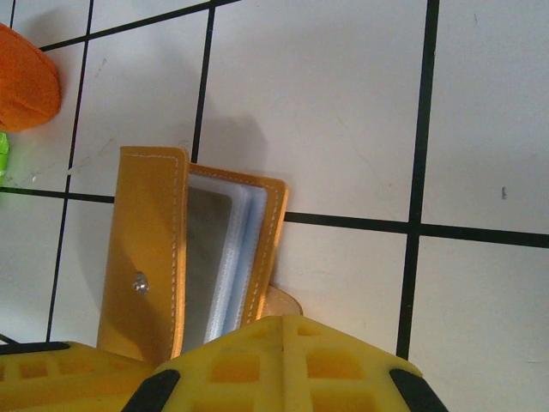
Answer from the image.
Seen from the camera, pixel x=190, y=312 lies at a depth of 5.7 inches.
Seen from the camera, pixel x=444, y=177 lies at a depth of 4.3 inches.
Seen from the camera, pixel x=23, y=376 lies at a depth of 4.2 inches.
distance from pixel x=470, y=132 to pixel x=190, y=312 is roughly 5.0 inches
Pixel x=355, y=329 appears at a camera distance of 4.7 inches.
